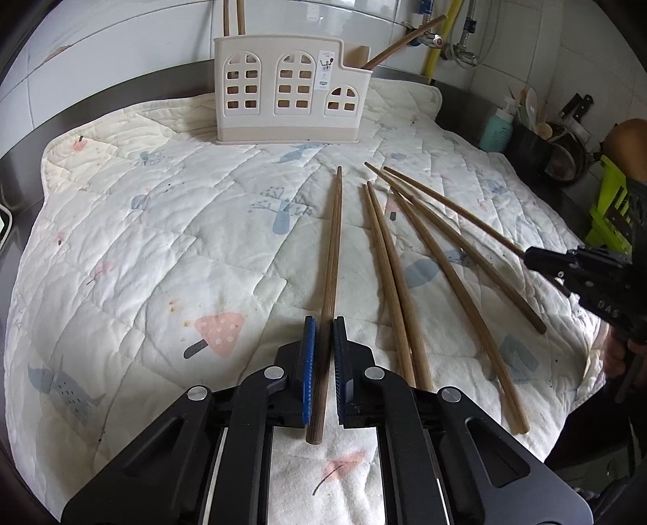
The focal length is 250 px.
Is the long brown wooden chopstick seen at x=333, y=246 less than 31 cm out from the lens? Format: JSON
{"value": true}

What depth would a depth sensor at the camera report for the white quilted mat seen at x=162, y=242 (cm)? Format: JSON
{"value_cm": 15.4}

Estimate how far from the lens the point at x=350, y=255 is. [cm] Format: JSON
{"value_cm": 16.9}

